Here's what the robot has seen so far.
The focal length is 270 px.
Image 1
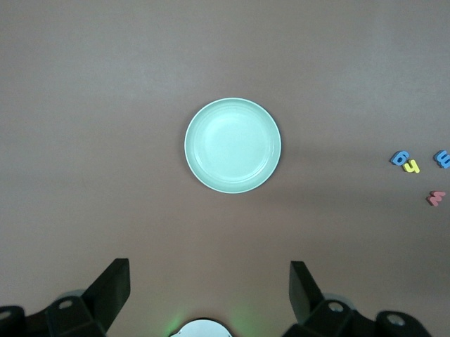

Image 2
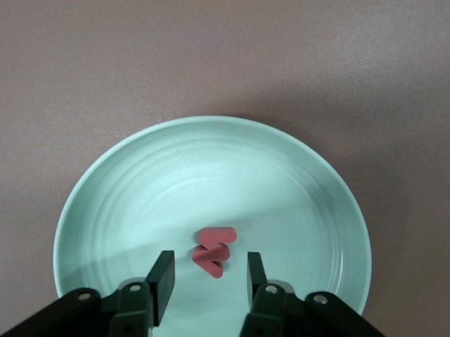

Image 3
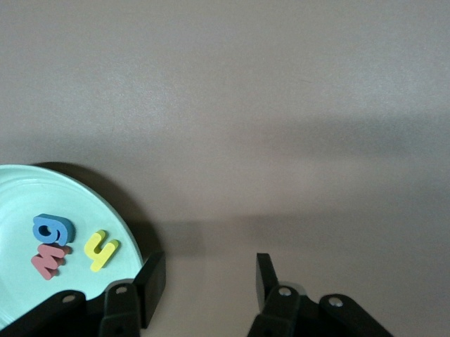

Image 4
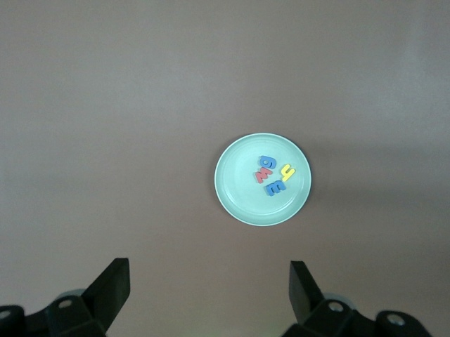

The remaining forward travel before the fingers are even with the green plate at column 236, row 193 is 17 in.
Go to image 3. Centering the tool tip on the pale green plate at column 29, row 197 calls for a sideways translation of 7 in to the left.
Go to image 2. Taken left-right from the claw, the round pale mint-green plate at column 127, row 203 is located 2 in to the left.
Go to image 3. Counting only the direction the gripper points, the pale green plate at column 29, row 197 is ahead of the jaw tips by 3 in.
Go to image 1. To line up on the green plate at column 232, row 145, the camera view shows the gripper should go up.
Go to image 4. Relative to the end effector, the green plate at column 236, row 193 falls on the right.
